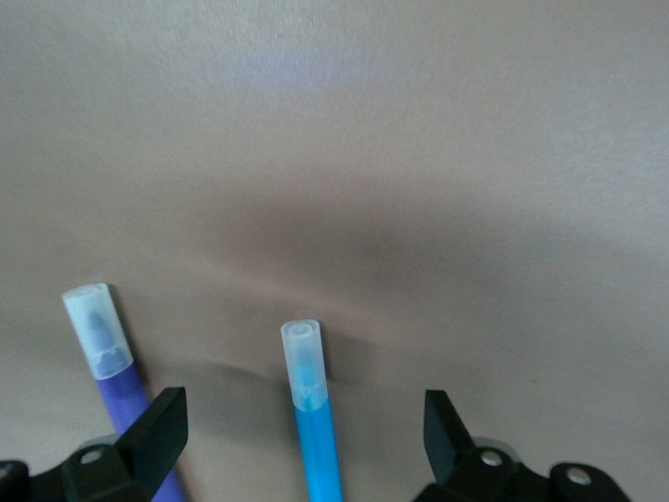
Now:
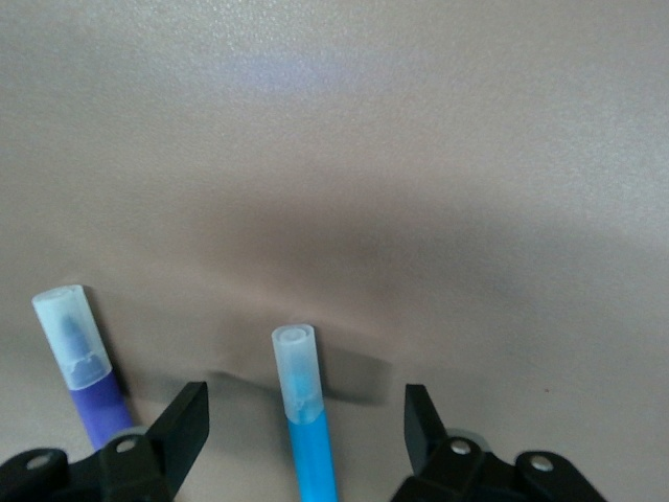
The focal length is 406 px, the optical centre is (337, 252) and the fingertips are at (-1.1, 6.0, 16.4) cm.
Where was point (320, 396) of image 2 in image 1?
[324, 385]
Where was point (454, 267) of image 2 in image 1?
[448, 267]
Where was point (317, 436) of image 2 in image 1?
[322, 422]
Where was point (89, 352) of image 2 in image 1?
[113, 345]
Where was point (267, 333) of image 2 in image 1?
[275, 325]
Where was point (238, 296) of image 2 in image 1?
[249, 292]
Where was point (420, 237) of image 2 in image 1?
[417, 240]
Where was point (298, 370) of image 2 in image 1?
[305, 361]
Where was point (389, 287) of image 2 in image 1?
[388, 284]
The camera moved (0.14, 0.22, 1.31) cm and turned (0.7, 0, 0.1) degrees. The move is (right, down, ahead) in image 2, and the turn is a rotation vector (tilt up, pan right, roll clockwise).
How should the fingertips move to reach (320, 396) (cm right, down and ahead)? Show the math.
Match in image 1: (324, 385)
Lens distortion: small
With the camera's turn undone = (324, 385) rotated by (-0.7, 0, -0.1) degrees = (324, 391)
Disparity in y = 391 - 396 = -5 px, too small to triangulate
Depth: about 15.8 cm
Right of the camera = (x - centre x) * depth / focal length = (320 - 337) * 15.8 / 406 = -0.7 cm
Down from the camera = (y - centre y) * depth / focal length = (396 - 252) * 15.8 / 406 = 5.6 cm
From the fingertips = (right, down, depth) - fingertips = (-0.7, 5.6, 15.8) - (-1.1, 6.0, 16.4) = (0.4, -0.4, -0.6) cm
Is that point where the fingertips would close? yes
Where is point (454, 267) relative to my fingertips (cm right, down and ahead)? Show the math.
Match in image 1: (448, 267)
Lens distortion: small
With the camera's turn undone = (448, 267) rotated by (-0.7, 0, -0.1) degrees = (448, 272)
Disparity in x = 448 - 454 = -6 px, too small to triangulate
Depth: about 14.8 cm
Right of the camera = (x - centre x) * depth / focal length = (454 - 337) * 14.8 / 406 = 4.3 cm
Down from the camera = (y - centre y) * depth / focal length = (267 - 252) * 14.8 / 406 = 0.5 cm
From the fingertips = (right, down, depth) - fingertips = (4.3, 0.5, 14.8) - (-1.1, 6.0, 16.4) = (5.4, -5.5, -1.6) cm
Is that point where the fingertips would close? no
